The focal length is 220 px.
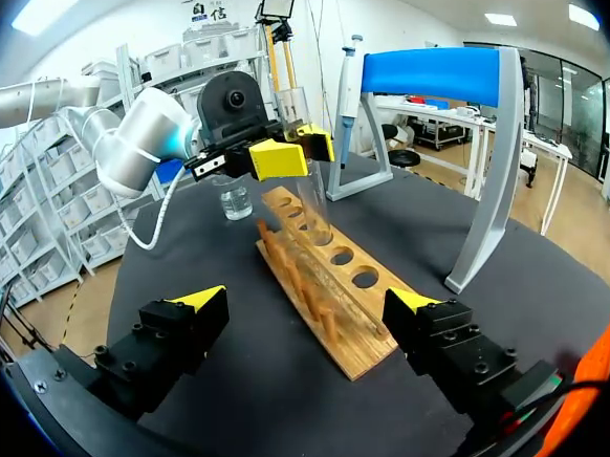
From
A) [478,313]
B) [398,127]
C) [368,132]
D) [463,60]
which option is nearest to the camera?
[463,60]

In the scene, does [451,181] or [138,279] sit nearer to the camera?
[138,279]

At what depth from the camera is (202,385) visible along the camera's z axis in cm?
17.1

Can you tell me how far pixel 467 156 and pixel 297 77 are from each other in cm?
256.7

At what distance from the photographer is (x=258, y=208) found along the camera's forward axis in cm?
45.3

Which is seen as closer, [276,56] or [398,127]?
[276,56]

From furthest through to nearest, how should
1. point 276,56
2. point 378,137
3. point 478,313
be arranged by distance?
point 276,56
point 378,137
point 478,313

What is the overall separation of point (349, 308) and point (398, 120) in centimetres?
333.3

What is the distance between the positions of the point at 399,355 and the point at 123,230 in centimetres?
212.4

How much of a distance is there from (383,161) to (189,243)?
0.435 meters

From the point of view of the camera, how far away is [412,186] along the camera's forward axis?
16.89 inches

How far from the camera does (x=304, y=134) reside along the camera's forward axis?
147 millimetres

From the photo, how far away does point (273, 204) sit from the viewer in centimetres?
27.3

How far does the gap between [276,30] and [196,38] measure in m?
0.833

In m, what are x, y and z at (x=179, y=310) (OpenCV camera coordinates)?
(-0.043, 0.029, 0.063)

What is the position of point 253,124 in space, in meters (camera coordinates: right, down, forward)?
(-0.055, -0.110, 0.211)

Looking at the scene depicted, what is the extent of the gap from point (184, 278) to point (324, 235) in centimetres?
24.7

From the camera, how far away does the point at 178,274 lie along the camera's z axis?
1.040 feet

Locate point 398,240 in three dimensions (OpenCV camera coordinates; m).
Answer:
(0.139, 0.019, 0.307)

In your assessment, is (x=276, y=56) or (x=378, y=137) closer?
(x=378, y=137)

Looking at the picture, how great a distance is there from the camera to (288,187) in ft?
1.674

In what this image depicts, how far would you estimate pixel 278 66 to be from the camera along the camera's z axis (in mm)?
1862

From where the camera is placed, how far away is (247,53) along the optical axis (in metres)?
1.311
